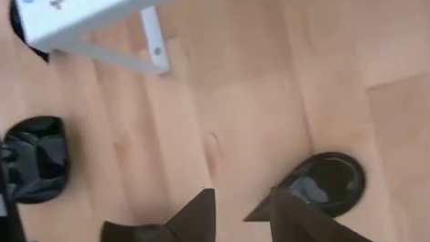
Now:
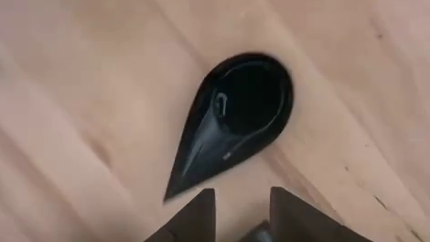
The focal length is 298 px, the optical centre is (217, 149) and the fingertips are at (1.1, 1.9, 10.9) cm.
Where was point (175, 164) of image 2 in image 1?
[263, 200]
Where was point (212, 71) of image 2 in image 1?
[316, 155]
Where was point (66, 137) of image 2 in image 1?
[191, 142]
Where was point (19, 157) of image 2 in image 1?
[152, 138]
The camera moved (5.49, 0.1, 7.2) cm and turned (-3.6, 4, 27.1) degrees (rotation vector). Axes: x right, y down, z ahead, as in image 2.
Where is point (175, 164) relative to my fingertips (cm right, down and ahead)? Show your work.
Same point in image 1: (263, 200)
Lens distortion: small
Corrected for the turn = (263, 200) rotated by (3.6, -4, -27.1) degrees = (256, 160)
Disparity in x = 256 - 175 = 81 px
Pixels from centre = 256 - 217 = 39 px
Depth = (focal length · move right - pixels from centre · move ahead) / disparity = (298 · 5.49 - 39 · 7.2) / 81 = (1636.02 - 280.8) / 81 = 1355.22 / 81 = 16.7 cm
Right of the camera = (x - centre x) · depth / focal length = (175 - 217) · 16.7 / 298 = -2.4 cm
Down from the camera = (y - centre y) · depth / focal length = (164 - 149) · 16.7 / 298 = 0.8 cm
Offset = (right, down, depth) - fingertips = (-2.4, 0.8, 16.7) - (1.1, 1.9, 10.9) = (-3.5, -1.1, 5.8) cm
Between the fingers? no
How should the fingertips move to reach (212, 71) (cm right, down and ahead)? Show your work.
Same point in image 1: (316, 155)
Lens distortion: small
Corrected for the turn = (316, 155) rotated by (3.6, -4, -27.1) degrees = (282, 97)
Disparity in x = 282 - 212 = 70 px
Pixels from centre = 282 - 217 = 65 px
Depth = (focal length · move right - pixels from centre · move ahead) / disparity = (298 · 5.49 - 65 · 7.2) / 70 = (1636.02 - 468) / 70 = 1168.02 / 70 = 16.7 cm
Right of the camera = (x - centre x) · depth / focal length = (212 - 217) · 16.7 / 298 = -0.3 cm
Down from the camera = (y - centre y) · depth / focal length = (71 - 149) · 16.7 / 298 = -4.4 cm
Offset = (right, down, depth) - fingertips = (-0.3, -4.4, 16.7) - (1.1, 1.9, 10.9) = (-1.4, -6.3, 5.8) cm
Between the fingers? no
